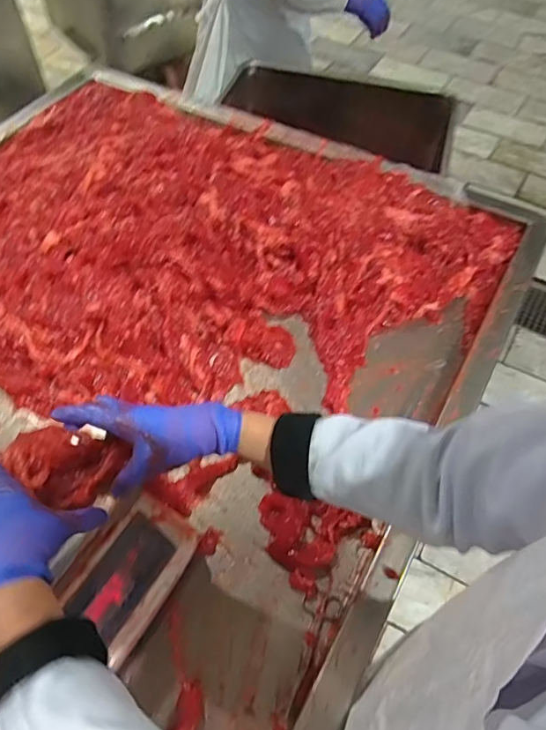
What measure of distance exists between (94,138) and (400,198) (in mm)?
551

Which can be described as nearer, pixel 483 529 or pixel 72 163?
pixel 483 529

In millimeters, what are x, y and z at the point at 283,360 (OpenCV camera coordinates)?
(15, -4, 800)

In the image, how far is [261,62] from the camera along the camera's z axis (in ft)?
5.417

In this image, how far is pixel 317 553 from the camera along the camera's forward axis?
1.949 ft

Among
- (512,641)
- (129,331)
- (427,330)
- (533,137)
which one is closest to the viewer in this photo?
(512,641)

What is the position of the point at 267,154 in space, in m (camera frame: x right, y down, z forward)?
(-0.012, -0.375, 0.991)

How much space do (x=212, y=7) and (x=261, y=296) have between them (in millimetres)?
1227

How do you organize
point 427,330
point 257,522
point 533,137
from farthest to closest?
1. point 533,137
2. point 427,330
3. point 257,522

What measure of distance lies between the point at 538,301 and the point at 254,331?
1567 mm

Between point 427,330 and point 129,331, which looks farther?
point 427,330

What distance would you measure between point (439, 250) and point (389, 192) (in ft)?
0.464

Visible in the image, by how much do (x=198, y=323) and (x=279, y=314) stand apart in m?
0.134

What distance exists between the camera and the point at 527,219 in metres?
0.940

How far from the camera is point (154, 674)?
1.725 feet

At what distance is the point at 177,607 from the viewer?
0.576 m

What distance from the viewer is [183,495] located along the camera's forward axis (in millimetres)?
645

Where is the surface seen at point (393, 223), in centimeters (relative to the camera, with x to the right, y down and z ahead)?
(20.7, -23.8, 93.4)

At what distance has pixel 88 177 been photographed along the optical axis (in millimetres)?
861

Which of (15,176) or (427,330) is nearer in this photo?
(427,330)

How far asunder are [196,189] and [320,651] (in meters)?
0.697

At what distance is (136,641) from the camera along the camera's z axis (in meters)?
0.510

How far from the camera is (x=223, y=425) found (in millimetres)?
460
